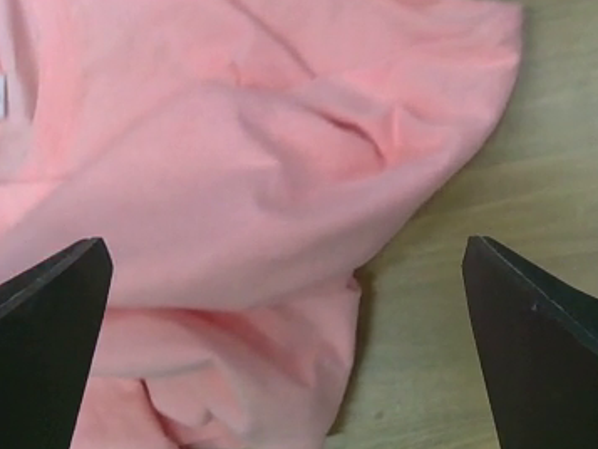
**if the hand moves 5.9 centimetres straight ahead, does it still fall short of the salmon-pink t-shirt at (235,94)
[A] No
[B] Yes**
B

**Does the end effector have to travel left to line up with the salmon-pink t-shirt at (235,94)?
[A] No
[B] Yes**
B

